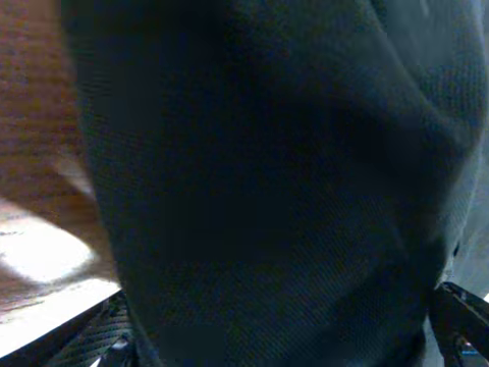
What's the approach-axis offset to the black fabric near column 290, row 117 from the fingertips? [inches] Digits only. 1.0
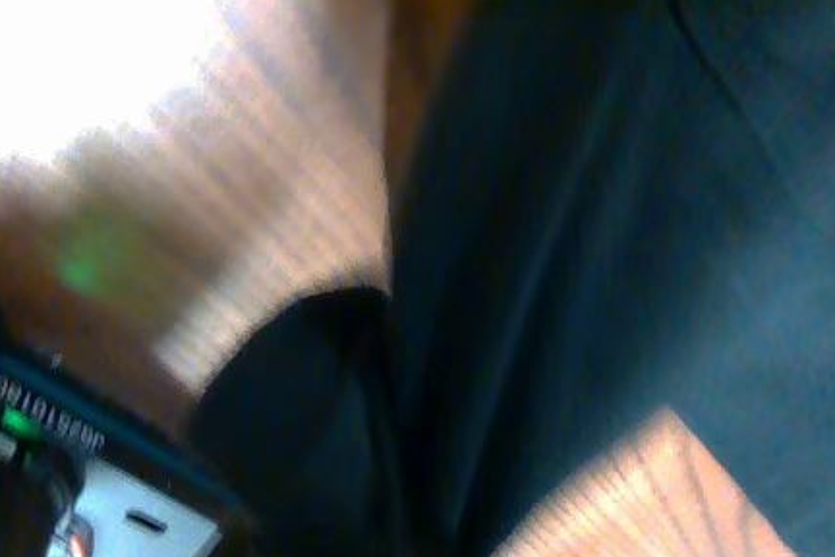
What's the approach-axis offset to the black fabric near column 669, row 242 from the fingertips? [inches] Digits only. 3.9
